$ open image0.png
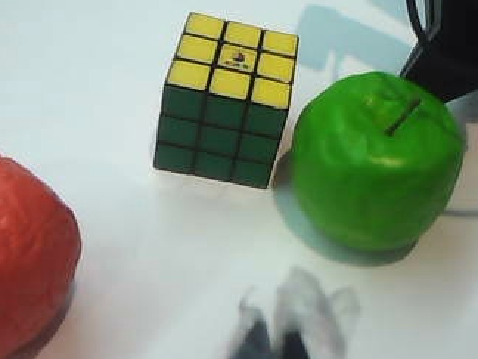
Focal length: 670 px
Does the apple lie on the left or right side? right
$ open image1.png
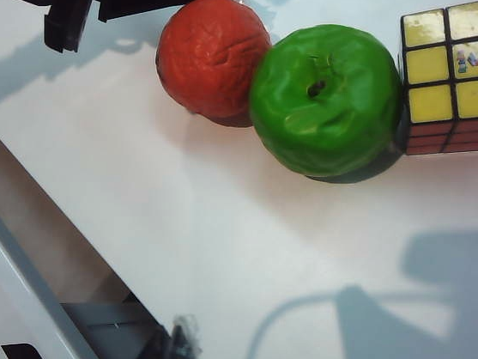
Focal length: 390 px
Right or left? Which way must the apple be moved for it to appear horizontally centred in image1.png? left
